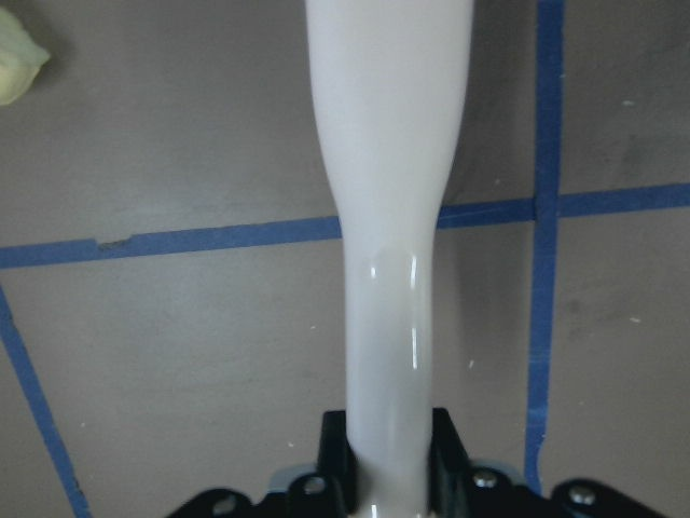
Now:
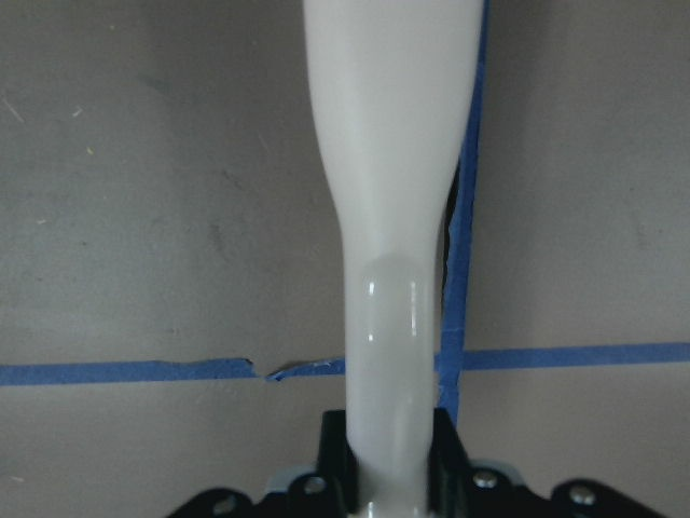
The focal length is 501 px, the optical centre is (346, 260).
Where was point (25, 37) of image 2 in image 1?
out of view
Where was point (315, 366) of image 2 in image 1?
out of view
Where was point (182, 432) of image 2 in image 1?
out of view
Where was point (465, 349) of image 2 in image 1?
out of view
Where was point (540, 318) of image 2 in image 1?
out of view
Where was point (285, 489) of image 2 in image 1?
on the gripper
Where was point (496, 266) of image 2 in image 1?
out of view
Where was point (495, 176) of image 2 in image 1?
out of view
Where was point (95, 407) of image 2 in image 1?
out of view
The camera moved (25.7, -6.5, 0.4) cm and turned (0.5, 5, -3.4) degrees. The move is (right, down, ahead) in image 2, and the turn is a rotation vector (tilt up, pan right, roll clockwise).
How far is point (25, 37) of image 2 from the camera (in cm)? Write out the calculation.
Match in image 1: out of view, so can't triangulate
Depth ≈ 16.1 cm
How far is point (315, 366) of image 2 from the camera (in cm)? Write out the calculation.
Match in image 1: out of view, so can't triangulate
Depth ≈ 21.2 cm
